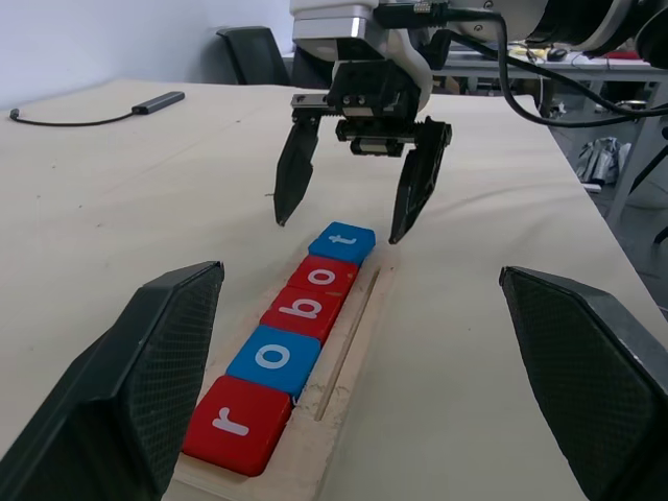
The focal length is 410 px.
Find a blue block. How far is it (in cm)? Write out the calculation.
Location: (277, 359)
Endpoints: (243, 346), (310, 370)
Apparent size = sqrt((310 - 243)^2 + (370 - 346)^2) = 71 px
Actual size: about 3.3 cm
Depth = focal length * actual size / apparent size = 410 * 3.3 / 71 = 19.1 cm
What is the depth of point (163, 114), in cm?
62.2
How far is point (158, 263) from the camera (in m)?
0.268
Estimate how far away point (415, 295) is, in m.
0.241
